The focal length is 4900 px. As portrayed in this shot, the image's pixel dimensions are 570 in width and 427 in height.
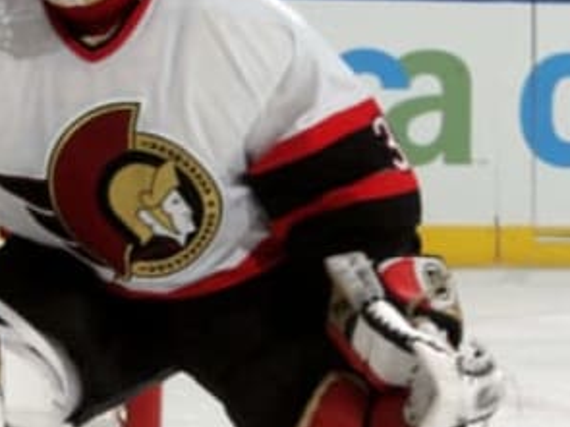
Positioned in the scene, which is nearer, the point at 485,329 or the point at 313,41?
the point at 313,41

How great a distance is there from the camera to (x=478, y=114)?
12.9m

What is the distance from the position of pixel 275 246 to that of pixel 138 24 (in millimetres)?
315

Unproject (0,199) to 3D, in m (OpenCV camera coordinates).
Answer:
(-0.29, -0.01, 4.95)

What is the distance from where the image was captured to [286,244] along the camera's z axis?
15.4 ft

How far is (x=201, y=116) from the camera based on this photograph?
179 inches

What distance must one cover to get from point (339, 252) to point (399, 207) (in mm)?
70

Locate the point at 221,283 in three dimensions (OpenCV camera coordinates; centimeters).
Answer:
(-6, 7, 476)

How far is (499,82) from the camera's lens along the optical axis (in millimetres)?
12887

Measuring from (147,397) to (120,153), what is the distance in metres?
1.01

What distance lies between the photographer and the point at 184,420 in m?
8.27

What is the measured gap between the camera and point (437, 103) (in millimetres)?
12811

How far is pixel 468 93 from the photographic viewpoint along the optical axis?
1285cm

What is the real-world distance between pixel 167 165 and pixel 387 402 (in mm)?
338

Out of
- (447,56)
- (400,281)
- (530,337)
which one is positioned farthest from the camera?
(447,56)

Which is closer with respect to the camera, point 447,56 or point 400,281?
point 400,281

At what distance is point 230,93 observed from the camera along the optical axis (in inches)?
178

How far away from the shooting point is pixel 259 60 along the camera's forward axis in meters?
4.55

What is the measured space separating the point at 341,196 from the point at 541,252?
27.6ft

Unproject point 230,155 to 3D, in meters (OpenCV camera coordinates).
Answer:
(-0.05, -0.05, 4.58)

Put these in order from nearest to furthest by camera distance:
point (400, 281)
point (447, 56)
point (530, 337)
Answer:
point (400, 281) < point (530, 337) < point (447, 56)

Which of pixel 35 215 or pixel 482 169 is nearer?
pixel 35 215

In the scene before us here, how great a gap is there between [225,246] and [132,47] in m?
0.26
